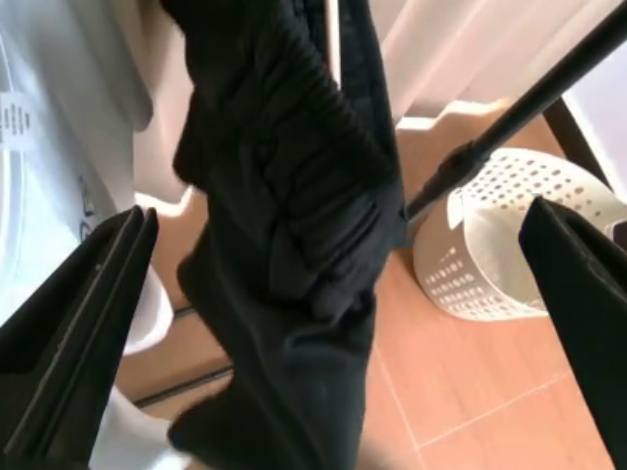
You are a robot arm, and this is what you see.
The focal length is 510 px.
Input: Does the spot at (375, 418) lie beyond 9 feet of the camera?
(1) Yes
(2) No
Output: (2) No
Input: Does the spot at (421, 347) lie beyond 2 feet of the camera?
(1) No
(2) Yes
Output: (2) Yes
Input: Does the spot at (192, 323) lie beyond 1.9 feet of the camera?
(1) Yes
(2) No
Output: (1) Yes
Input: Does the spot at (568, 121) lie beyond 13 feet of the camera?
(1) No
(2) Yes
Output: (1) No
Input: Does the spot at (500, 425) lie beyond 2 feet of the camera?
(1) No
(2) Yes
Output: (2) Yes
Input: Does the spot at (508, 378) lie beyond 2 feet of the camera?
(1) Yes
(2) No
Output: (1) Yes
